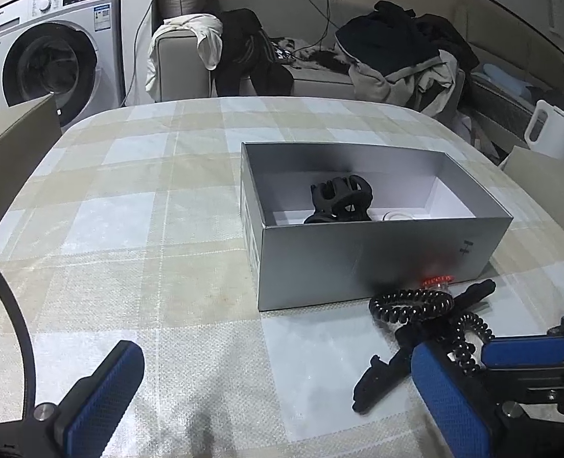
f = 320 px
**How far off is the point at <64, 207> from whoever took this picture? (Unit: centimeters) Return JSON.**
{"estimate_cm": 25.1}

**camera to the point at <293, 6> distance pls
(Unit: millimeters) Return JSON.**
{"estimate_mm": 1341}

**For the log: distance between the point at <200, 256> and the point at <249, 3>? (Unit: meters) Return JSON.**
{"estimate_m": 1.640}

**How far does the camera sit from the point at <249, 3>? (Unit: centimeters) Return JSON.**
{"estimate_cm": 132.9}

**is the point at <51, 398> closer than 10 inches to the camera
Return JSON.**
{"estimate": true}

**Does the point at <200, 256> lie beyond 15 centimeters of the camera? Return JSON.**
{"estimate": true}

